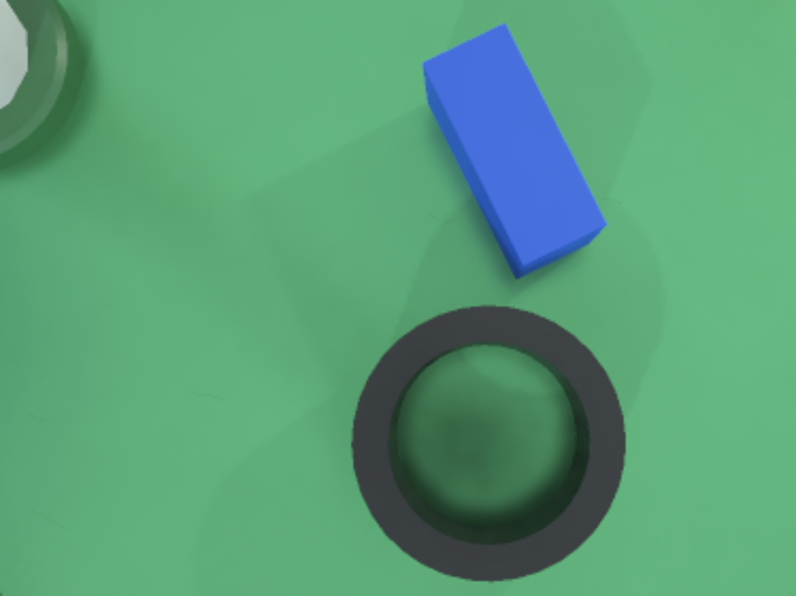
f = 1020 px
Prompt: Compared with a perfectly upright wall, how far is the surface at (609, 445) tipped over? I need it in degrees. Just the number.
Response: 90

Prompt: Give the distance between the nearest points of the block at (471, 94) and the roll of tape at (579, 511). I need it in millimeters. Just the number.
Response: 16

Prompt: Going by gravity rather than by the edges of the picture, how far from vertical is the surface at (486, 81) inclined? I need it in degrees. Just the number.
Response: 90

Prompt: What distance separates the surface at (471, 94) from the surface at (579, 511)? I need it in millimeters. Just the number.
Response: 162

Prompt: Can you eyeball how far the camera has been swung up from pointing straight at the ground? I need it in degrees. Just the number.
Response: 6

